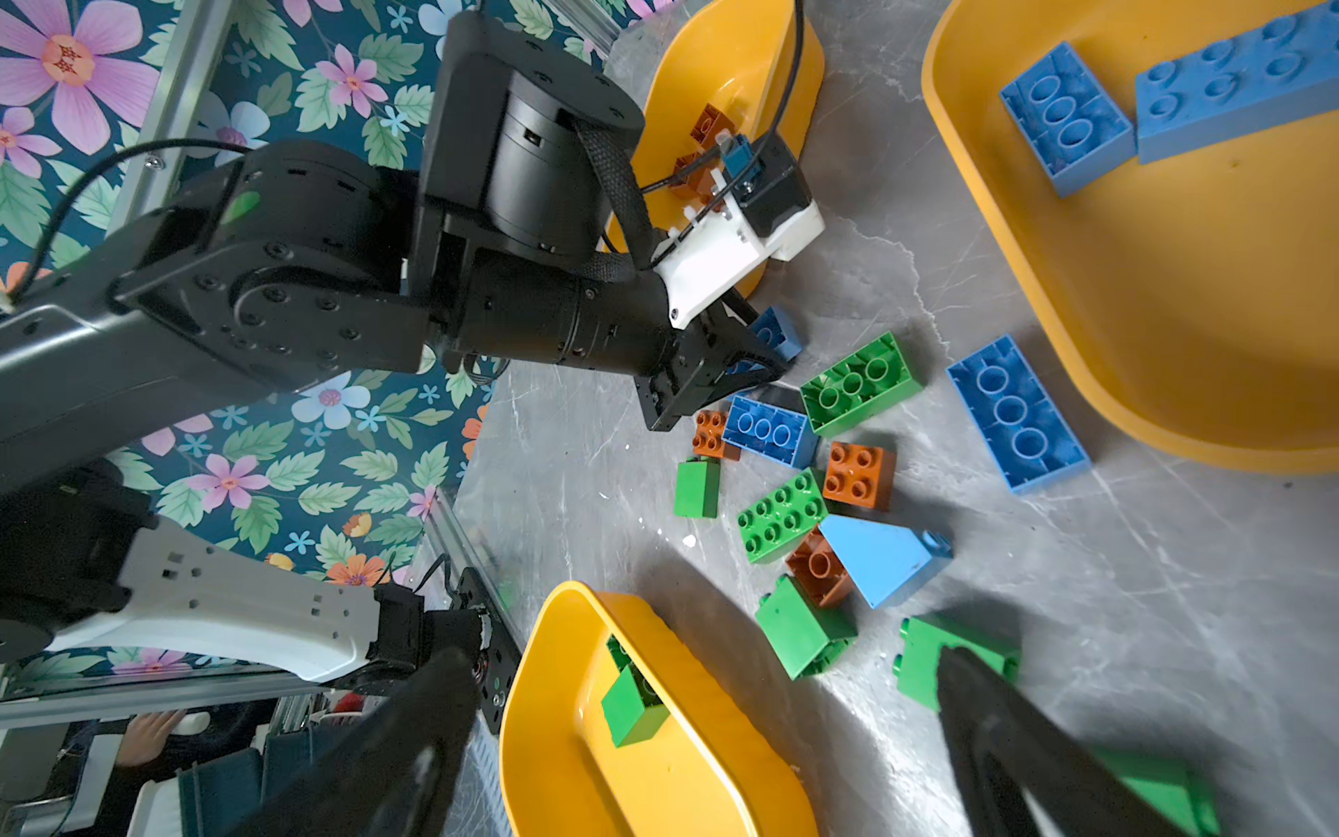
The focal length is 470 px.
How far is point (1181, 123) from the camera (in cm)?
19.8
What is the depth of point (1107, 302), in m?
0.216
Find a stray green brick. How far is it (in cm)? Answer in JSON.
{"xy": [867, 381], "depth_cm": 27.2}
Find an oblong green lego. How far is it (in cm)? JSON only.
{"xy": [788, 513], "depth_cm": 28.2}
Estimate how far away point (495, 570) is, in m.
0.570
